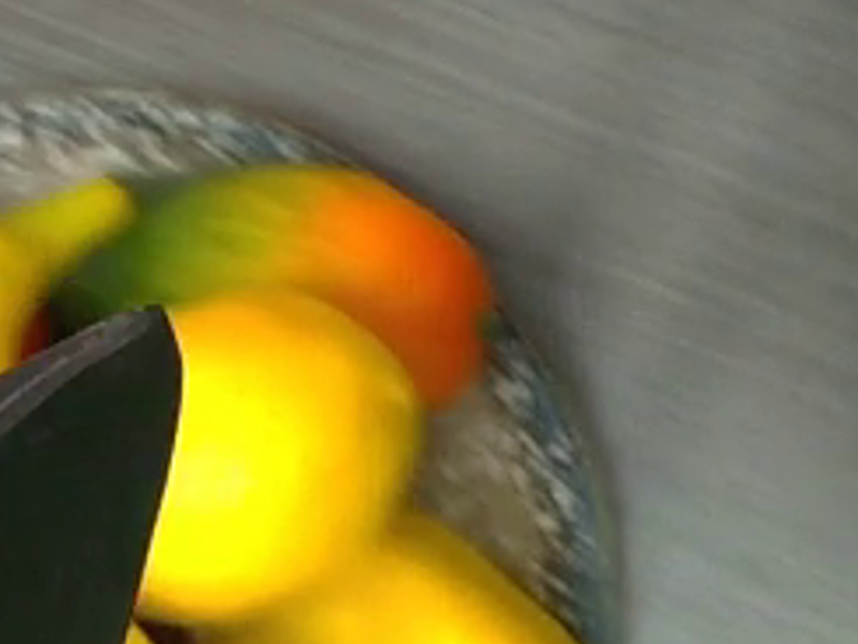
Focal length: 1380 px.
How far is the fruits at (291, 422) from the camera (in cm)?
26.8
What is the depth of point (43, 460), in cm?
11.6
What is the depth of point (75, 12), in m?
0.392
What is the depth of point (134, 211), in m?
0.334
